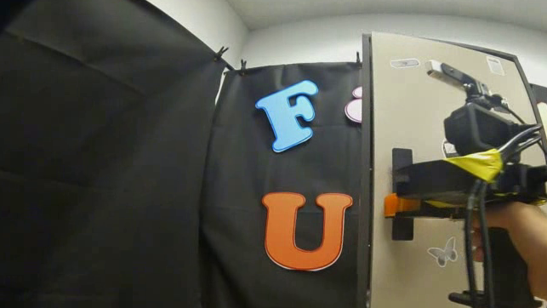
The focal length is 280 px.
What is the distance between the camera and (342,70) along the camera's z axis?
1.139 meters

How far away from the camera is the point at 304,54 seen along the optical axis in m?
1.676

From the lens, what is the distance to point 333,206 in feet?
2.881

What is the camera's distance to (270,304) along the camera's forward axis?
0.808 metres

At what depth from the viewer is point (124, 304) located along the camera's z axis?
0.661 m

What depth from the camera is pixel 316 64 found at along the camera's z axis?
1.196 metres

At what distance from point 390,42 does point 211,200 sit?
0.846 metres

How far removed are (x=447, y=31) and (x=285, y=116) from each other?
4.308 feet

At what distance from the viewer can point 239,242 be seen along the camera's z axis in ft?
3.057

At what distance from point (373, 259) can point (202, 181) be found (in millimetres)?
801

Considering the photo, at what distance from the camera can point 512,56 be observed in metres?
0.452

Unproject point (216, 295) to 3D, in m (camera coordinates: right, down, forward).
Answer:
(-0.250, 0.579, 0.893)

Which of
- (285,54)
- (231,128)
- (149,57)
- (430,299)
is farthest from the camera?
(285,54)

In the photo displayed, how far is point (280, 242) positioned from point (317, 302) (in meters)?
0.267

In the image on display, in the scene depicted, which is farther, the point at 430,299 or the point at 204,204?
the point at 204,204

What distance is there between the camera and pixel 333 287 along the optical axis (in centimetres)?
75.8

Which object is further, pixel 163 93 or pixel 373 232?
pixel 163 93

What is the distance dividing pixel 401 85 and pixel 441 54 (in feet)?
0.516

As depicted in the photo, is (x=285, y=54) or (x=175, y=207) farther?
(x=285, y=54)

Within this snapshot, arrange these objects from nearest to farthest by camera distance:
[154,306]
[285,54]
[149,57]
[154,306] → [149,57] → [285,54]

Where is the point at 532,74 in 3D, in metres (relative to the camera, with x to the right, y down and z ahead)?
(1.408, -0.683, 1.015)

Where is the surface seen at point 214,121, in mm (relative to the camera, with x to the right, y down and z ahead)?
(-260, -169, 1179)

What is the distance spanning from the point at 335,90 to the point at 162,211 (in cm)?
84.1
